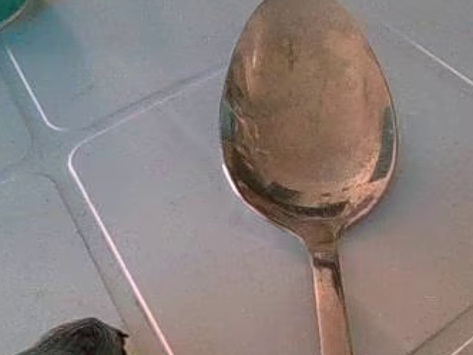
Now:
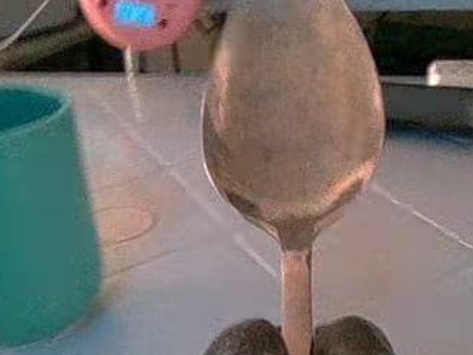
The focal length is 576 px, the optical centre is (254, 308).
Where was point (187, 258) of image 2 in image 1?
out of view
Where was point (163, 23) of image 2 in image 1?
out of view
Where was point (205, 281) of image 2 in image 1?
out of view
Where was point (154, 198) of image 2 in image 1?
out of view
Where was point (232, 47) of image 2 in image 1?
out of view
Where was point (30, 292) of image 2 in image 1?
out of view
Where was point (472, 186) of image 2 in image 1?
out of view
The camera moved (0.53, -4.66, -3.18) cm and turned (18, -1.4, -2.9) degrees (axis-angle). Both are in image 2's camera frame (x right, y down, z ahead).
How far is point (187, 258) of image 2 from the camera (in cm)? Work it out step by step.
Match in image 1: out of view, so can't triangulate
Depth ≈ 30.5 cm
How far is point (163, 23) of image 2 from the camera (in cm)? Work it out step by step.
Match in image 1: out of view, so can't triangulate
Depth ≈ 57.4 cm
